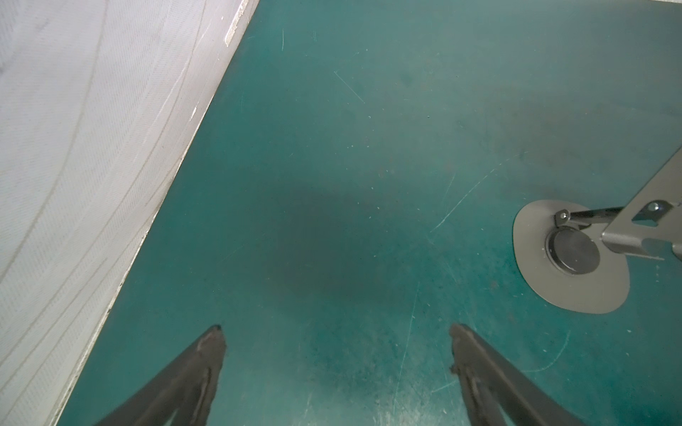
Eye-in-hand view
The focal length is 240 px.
Q1. Is it pixel 234,212 or pixel 429,374 that's farther from the camera? Answer in JSON.
A1. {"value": "pixel 234,212"}

Q2. I need the actual distance from pixel 82,113 to the grey disc-footed stand seen at 570,258, not the on-screen one. (in meters) Answer in JSON.
A2. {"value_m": 0.390}

Q3. Can you measure pixel 234,212 to pixel 386,281? (in meters) Answer in JSON.
A3. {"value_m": 0.145}

